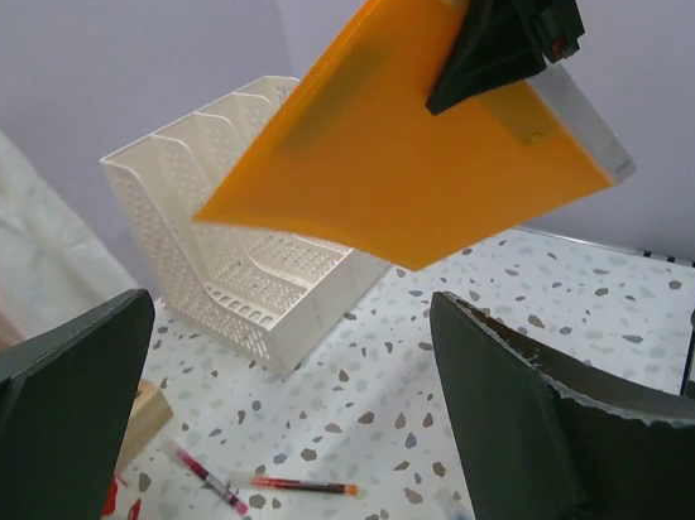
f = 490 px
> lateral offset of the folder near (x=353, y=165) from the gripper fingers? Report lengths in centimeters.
Around 3.7 centimeters to the right.
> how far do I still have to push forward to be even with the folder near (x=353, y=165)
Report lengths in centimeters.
The folder near (x=353, y=165): 20.7 centimeters.
